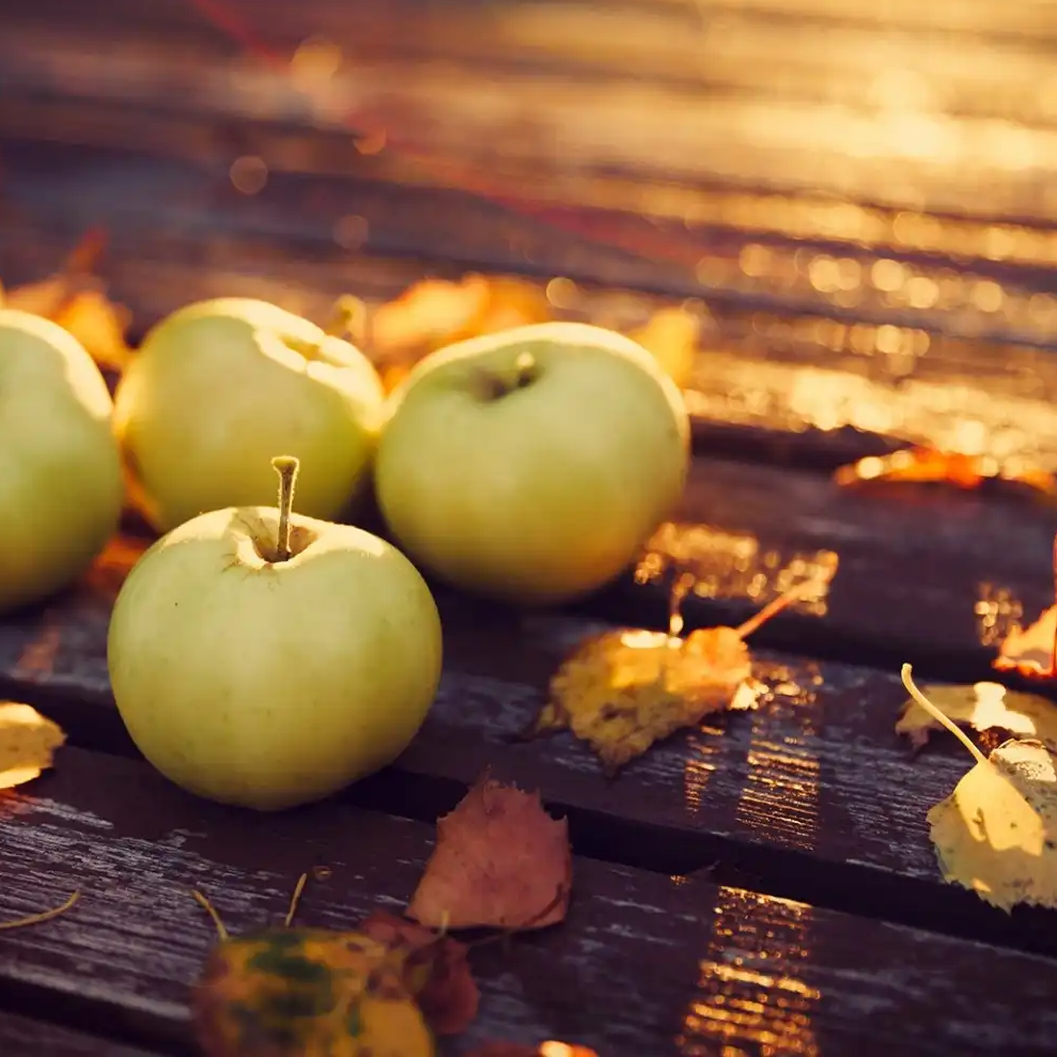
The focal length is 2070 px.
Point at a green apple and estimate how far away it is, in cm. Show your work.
Position in the image: (271, 653)
Edge pixels: (107, 662), (439, 646)
Apparent span = √((439 - 107)² + (662 - 646)²) = 332 px
Real span ≈ 6.6 cm
Depth = focal length × real span / apparent span = 2070 × 6.6 / 332 = 41.2 cm
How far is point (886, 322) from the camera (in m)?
0.639
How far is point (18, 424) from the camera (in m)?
0.458
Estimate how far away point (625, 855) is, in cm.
41.9
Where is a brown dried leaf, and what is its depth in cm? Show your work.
Position in the image: (655, 682)
Edge pixels: (528, 733), (824, 588)
Apparent span = √((824 - 528)² + (733 - 588)²) = 330 px
Real span ≈ 7.2 cm
Depth = focal length × real span / apparent span = 2070 × 7.2 / 330 = 45.2 cm
